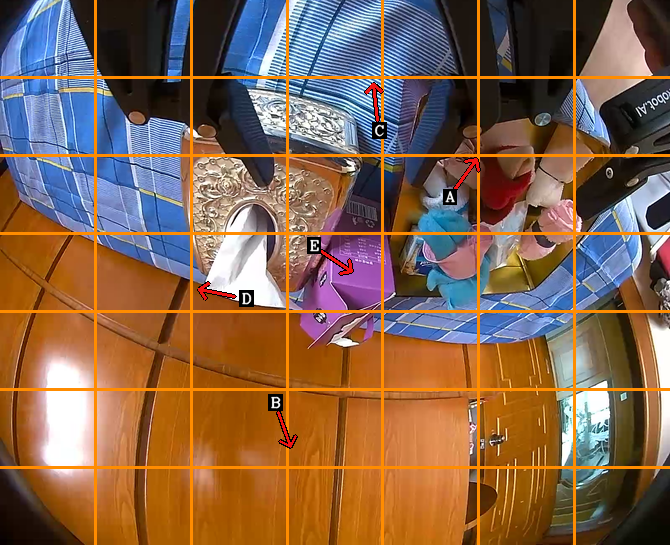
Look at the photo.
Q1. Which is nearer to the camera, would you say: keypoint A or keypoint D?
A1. keypoint A

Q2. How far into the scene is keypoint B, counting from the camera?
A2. 14.8 inches

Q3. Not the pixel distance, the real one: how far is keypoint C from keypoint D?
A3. 19.6 inches

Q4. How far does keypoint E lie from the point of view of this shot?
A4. 8.3 inches

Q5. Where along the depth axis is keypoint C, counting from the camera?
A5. 7.0 inches

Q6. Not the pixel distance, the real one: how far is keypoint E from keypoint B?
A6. 15.6 inches

